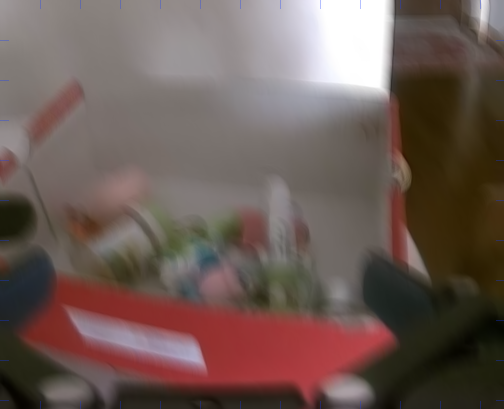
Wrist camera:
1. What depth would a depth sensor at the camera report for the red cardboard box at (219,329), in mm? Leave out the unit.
216
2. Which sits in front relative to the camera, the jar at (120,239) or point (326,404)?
point (326,404)
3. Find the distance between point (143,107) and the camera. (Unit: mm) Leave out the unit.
389
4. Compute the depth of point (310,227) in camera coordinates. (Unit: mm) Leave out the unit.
386
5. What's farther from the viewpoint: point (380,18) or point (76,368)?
point (380,18)
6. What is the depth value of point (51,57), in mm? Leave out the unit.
1114
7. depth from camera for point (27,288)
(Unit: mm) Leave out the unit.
113
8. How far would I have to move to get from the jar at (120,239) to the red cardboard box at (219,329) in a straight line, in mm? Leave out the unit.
138
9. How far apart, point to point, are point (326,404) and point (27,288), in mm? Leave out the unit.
85
